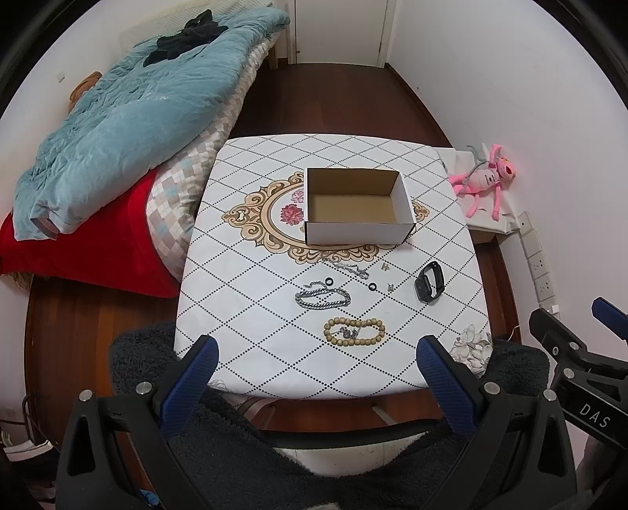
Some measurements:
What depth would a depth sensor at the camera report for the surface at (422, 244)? 42.1 cm
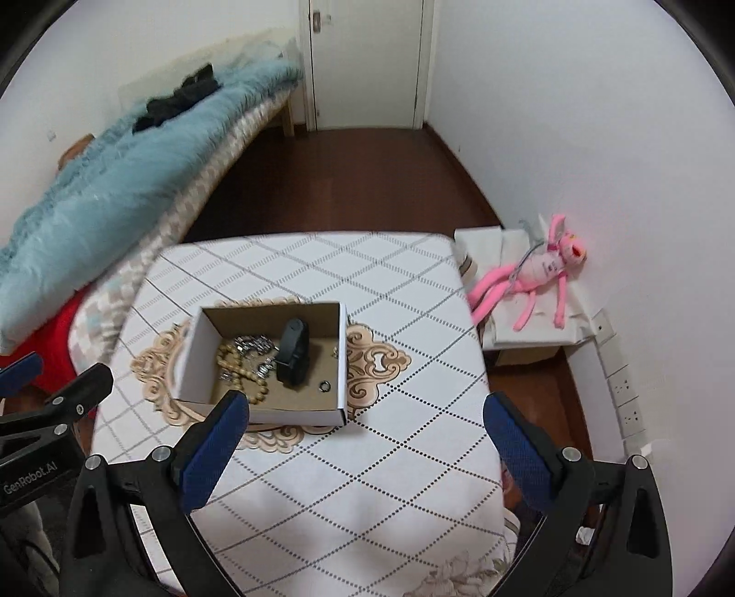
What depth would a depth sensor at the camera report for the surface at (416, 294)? 39.8 cm
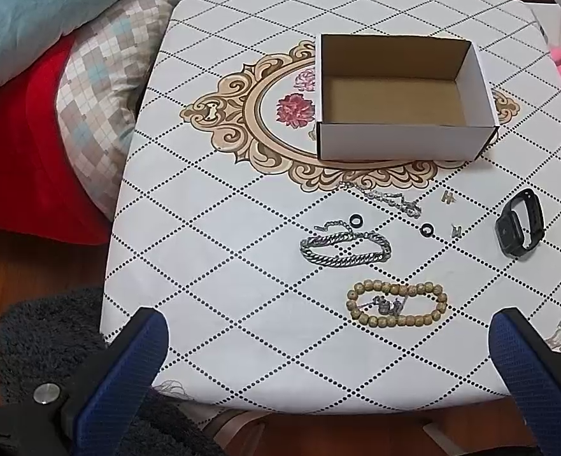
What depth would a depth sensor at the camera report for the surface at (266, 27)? 47.5 cm
